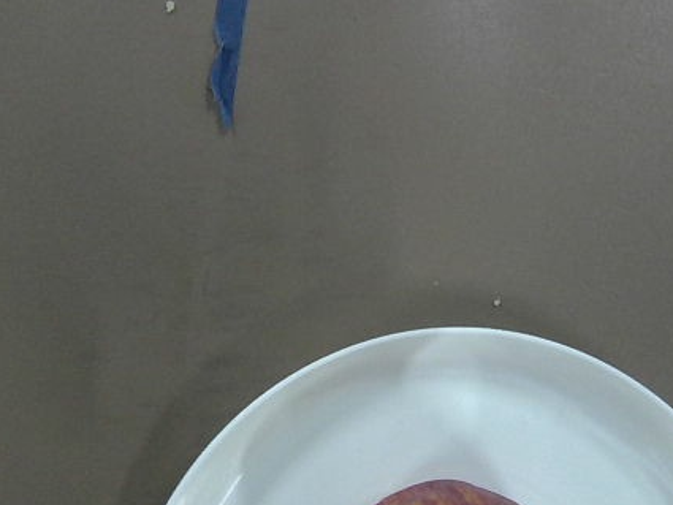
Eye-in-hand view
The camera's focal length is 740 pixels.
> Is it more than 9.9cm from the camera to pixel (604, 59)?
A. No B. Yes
B
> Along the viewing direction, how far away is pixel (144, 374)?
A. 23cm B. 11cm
A
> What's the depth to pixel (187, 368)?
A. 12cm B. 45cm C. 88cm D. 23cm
D
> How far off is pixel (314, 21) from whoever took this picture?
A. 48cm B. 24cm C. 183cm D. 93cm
B
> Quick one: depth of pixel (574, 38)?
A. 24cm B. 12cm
A
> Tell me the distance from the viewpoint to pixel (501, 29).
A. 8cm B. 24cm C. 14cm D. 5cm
B
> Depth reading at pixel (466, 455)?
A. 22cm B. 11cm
A
